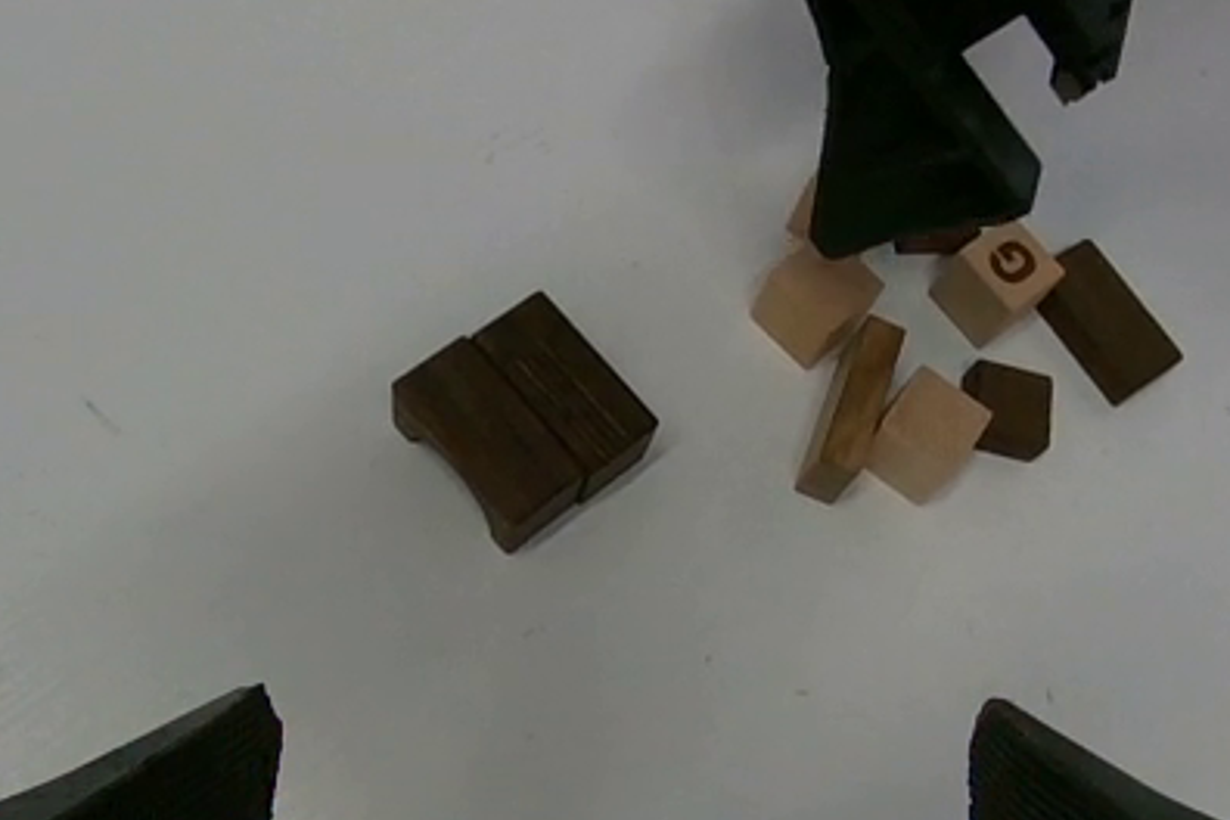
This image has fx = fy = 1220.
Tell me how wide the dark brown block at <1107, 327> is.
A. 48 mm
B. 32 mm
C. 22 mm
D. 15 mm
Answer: B
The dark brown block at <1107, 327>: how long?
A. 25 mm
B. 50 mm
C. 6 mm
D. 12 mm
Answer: B
